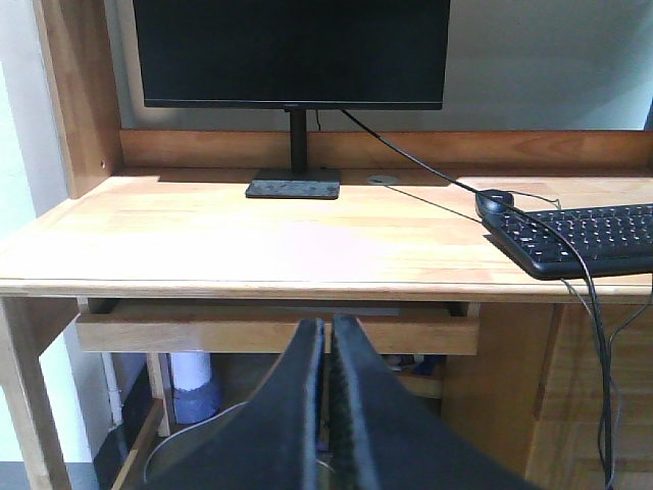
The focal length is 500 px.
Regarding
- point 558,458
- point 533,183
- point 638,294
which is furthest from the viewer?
point 533,183

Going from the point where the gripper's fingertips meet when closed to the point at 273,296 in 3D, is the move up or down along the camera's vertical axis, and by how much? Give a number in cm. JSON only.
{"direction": "down", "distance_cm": 5.6}

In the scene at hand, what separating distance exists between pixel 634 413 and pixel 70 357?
3.373 ft

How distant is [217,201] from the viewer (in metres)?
0.91

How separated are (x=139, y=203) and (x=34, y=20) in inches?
13.75

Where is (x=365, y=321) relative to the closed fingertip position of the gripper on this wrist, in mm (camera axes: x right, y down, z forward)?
(48, 93, 541)

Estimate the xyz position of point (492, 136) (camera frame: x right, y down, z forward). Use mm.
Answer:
(347, -194, 1083)

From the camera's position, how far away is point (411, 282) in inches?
24.94

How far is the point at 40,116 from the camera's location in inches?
35.74

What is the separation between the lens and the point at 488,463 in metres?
0.07

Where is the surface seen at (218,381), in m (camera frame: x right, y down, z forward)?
(-0.334, 0.468, 1.540)

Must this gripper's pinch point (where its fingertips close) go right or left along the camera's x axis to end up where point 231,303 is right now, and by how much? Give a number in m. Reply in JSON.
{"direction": "left", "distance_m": 0.131}

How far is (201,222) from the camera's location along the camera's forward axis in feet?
2.67

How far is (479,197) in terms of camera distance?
867mm

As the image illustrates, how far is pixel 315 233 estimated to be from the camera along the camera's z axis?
773 mm

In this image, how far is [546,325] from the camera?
69.7cm

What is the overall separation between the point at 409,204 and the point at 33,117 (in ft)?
2.23

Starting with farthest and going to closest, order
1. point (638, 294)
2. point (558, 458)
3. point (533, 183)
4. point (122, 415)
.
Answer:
point (122, 415) > point (533, 183) > point (558, 458) > point (638, 294)

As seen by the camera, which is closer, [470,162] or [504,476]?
[504,476]

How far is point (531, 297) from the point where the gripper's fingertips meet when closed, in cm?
57.0

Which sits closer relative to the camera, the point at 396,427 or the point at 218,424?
the point at 396,427

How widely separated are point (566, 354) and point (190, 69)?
752mm

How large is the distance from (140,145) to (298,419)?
1.12 meters

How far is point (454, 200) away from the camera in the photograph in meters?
0.92

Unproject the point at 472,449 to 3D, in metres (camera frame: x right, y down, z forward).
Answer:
(0.019, 0.030, 0.069)
